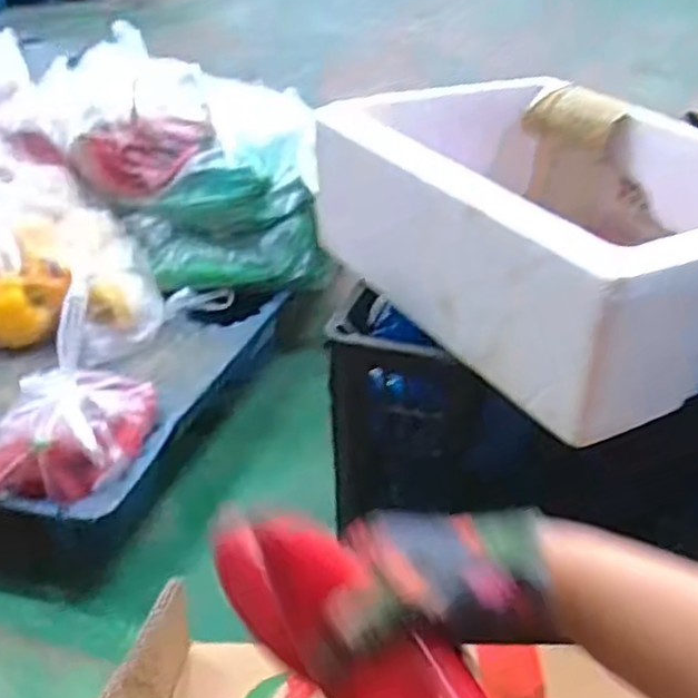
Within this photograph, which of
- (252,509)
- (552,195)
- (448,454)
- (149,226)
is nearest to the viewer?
(448,454)

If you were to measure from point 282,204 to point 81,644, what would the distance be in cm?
78.0

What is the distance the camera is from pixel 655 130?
0.779 meters

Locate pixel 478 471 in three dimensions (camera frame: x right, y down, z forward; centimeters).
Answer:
(13.6, 12.9, 78.0)

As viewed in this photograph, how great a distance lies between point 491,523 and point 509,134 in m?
0.659

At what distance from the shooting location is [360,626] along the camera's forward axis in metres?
0.319

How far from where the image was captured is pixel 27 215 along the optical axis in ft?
4.248

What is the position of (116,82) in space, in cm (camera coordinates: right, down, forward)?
(-38.7, -44.1, 139.9)

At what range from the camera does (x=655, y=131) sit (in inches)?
30.67

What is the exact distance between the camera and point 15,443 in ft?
3.097

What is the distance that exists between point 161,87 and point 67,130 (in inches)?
6.91

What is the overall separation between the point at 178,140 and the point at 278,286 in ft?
0.932

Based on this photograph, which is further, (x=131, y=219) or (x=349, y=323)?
(x=131, y=219)

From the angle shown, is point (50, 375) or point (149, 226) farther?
point (149, 226)

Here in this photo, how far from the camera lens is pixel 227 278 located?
1364 mm

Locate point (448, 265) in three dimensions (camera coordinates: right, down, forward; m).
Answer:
(0.086, -0.070, 0.661)

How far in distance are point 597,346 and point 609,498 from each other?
0.329 m

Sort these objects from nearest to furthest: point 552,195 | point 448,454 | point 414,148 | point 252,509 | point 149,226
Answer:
point 414,148
point 448,454
point 552,195
point 252,509
point 149,226

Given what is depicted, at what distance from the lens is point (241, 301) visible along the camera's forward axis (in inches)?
53.88

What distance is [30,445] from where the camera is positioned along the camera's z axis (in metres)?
0.936

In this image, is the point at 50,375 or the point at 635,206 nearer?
the point at 635,206

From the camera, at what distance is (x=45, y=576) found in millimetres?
1064

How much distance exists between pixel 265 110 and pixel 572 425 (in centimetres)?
104.1
